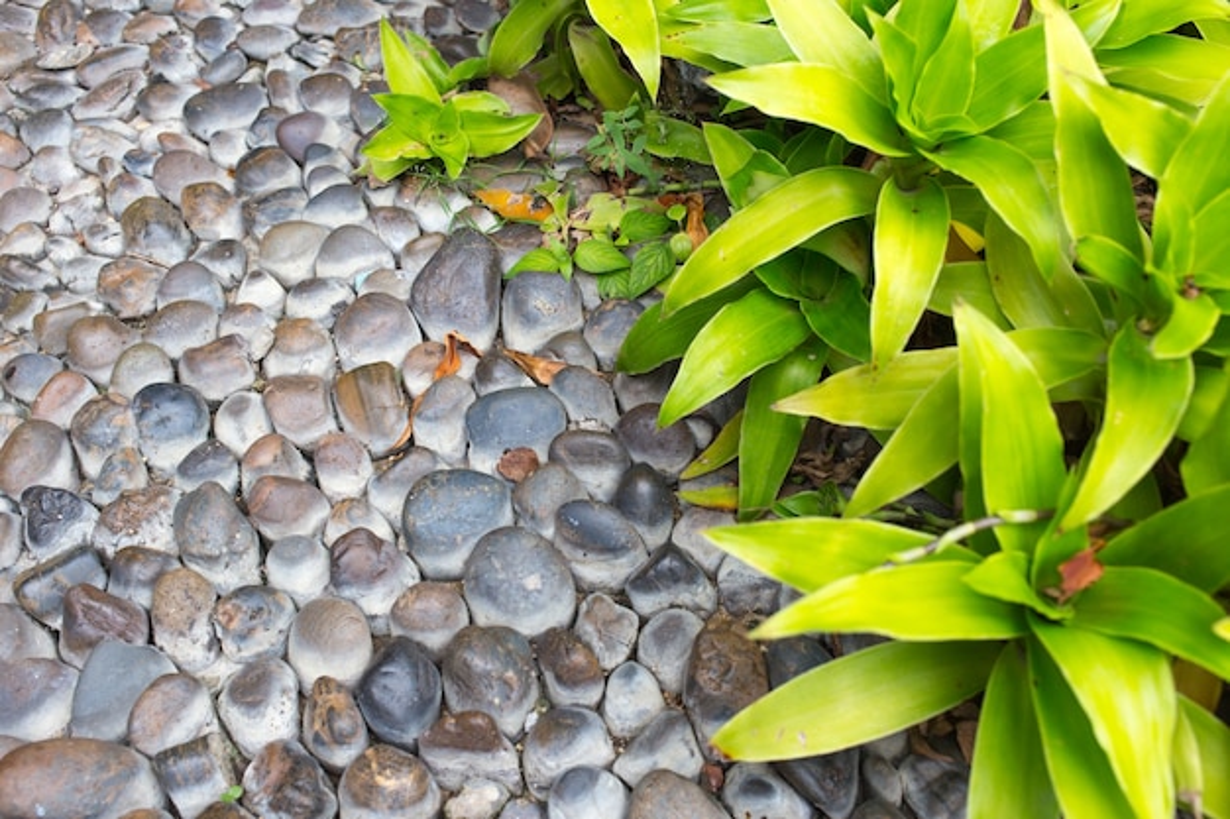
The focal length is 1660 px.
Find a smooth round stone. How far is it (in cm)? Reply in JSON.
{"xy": [722, 676], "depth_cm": 96.8}
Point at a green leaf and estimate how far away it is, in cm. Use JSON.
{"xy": [857, 700], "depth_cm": 86.5}
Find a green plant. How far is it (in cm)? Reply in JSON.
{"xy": [437, 112], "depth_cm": 120.1}
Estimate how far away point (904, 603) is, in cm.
81.4
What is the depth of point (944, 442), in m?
0.90
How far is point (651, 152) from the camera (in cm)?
119.3
